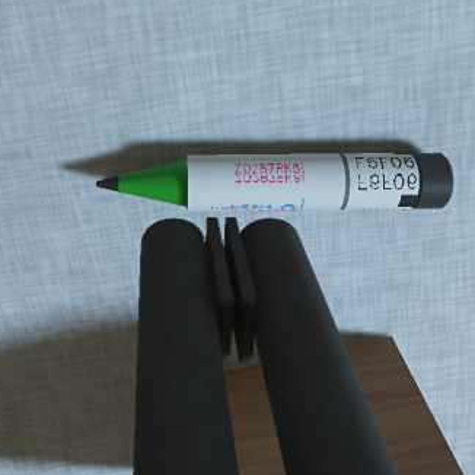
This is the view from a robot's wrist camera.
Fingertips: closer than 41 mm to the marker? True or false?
false
